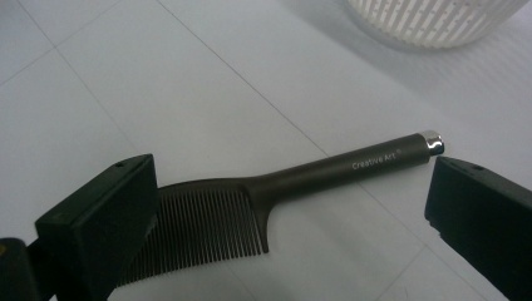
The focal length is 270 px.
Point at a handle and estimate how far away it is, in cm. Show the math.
Pixel: (407, 152)
Edge pixels: (263, 191), (442, 142)
Size in pixels = √((442 − 263)² + (191 − 142)²) = 186 px
Physical size ≈ 10.7 cm
Distance from the camera = focal length × physical size ÷ size in pixels = 270 × 10.7 ÷ 186 = 15.5 cm
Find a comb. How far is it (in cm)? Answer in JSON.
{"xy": [210, 230], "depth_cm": 16.4}
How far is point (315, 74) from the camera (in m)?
0.199
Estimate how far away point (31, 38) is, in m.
0.237
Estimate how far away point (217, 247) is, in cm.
16.2
